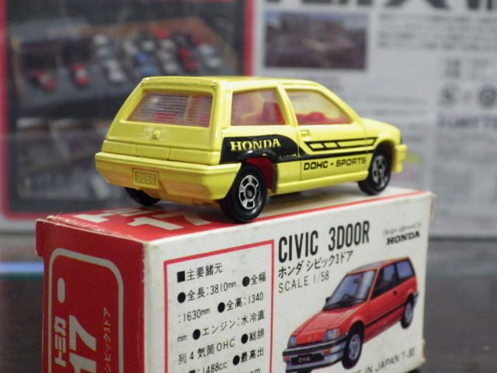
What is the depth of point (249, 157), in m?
0.16
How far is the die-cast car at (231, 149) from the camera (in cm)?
16.8
